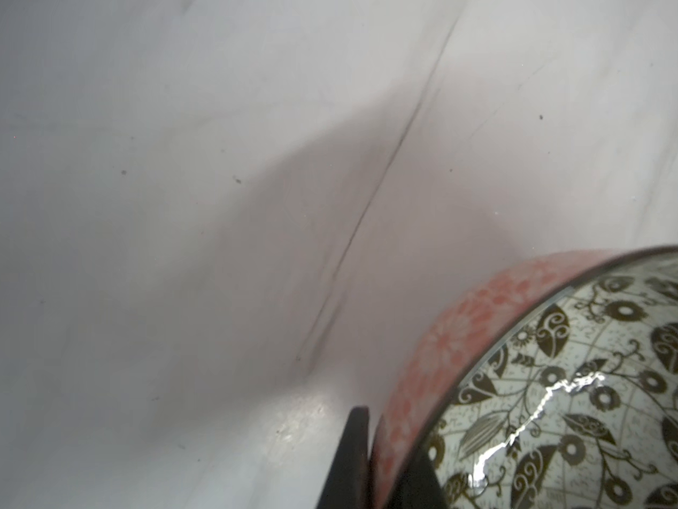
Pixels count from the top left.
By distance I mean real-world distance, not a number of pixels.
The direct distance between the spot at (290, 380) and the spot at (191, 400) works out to three centimetres.
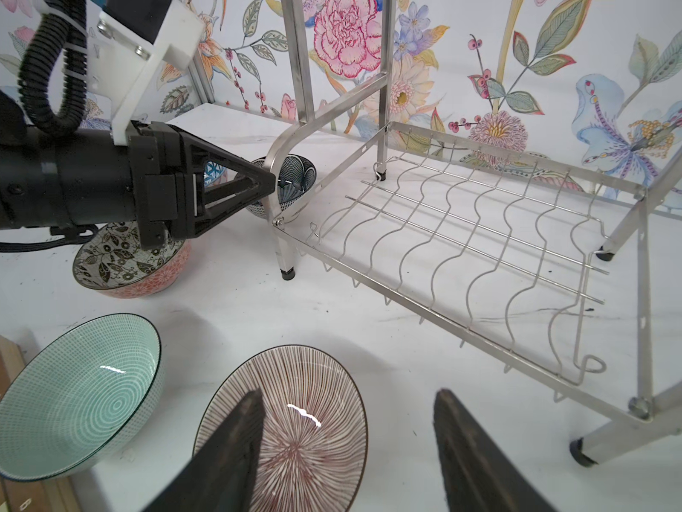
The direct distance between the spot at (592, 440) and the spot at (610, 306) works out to sixteen centimetres.
